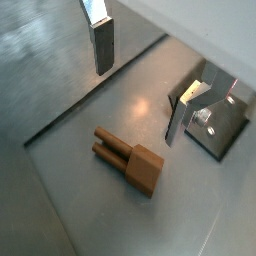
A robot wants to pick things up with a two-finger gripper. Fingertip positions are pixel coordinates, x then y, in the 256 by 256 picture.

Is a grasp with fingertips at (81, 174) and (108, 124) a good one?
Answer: No

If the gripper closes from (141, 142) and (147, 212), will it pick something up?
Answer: Yes

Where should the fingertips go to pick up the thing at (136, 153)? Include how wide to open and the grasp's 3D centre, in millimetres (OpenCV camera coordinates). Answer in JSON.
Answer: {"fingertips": [[120, 137], [137, 204]], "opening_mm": 82, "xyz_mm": [4, 41, 222]}

